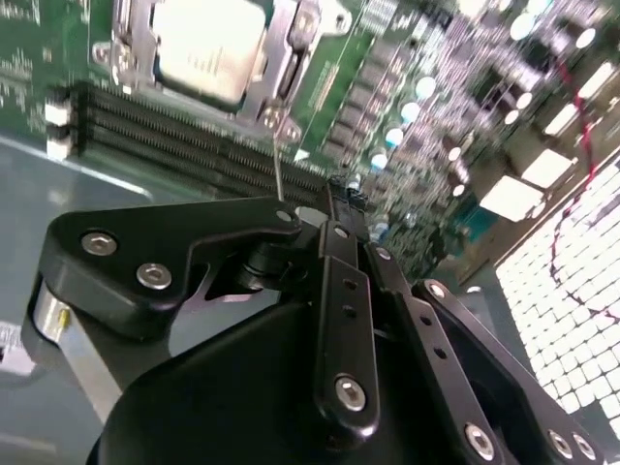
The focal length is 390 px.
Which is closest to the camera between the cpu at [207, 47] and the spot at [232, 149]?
the cpu at [207, 47]
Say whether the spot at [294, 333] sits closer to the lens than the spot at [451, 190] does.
yes
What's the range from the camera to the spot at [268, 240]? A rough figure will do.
11 centimeters
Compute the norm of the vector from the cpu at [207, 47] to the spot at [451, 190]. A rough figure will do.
13 centimeters
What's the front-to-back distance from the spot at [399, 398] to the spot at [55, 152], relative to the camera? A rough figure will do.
12 centimeters
